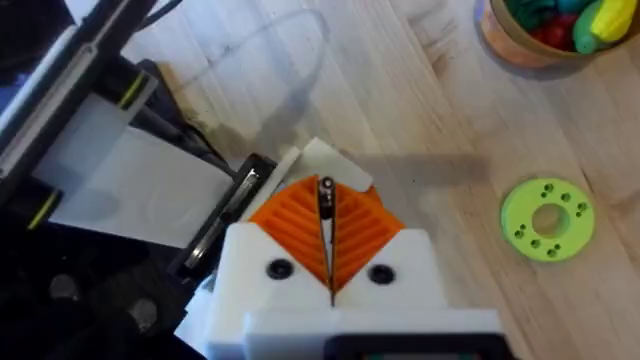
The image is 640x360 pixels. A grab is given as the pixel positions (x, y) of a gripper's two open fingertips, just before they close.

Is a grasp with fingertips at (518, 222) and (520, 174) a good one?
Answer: No

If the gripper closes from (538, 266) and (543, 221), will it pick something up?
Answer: Yes

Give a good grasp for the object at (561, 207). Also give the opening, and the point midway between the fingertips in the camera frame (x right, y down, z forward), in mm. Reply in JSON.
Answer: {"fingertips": [[543, 214], [561, 171]], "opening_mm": 51, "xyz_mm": [248, 20, 398]}

